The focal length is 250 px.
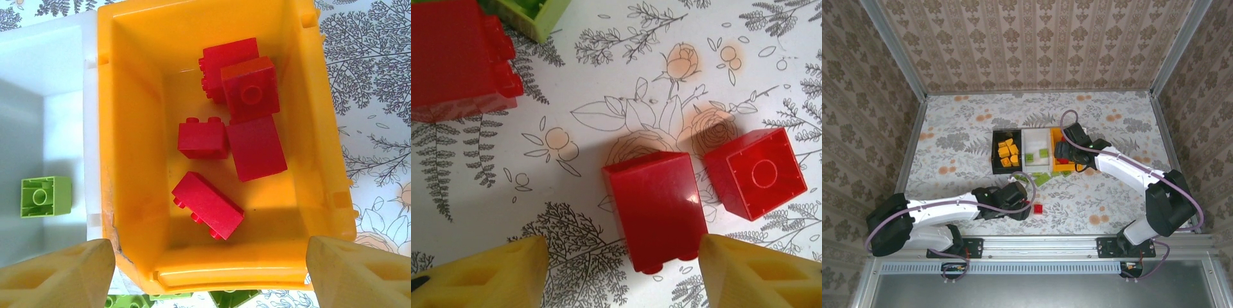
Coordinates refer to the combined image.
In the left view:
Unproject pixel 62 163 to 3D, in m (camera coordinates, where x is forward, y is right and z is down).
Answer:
(0.227, -0.132, 0.009)

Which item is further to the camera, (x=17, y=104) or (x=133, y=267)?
(x=17, y=104)

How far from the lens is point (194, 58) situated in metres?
0.193

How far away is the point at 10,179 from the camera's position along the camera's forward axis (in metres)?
0.198

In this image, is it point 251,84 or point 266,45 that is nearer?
point 251,84

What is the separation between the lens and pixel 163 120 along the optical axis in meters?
0.209

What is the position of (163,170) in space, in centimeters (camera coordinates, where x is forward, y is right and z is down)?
(19.5, -3.5, 1.3)

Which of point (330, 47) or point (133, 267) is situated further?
point (330, 47)

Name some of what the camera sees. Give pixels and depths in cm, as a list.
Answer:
- orange bin (129, 128): 15.0 cm

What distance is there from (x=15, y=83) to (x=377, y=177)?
0.958 feet

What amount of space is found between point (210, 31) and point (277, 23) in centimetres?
4.3

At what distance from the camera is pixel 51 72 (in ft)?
0.631

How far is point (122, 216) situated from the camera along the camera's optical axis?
0.433 ft

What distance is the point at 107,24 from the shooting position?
5.66 inches

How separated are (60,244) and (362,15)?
1.031 feet

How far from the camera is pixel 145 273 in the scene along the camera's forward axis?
0.147 meters

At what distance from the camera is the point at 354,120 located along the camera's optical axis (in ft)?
0.613

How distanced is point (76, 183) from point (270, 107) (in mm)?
178
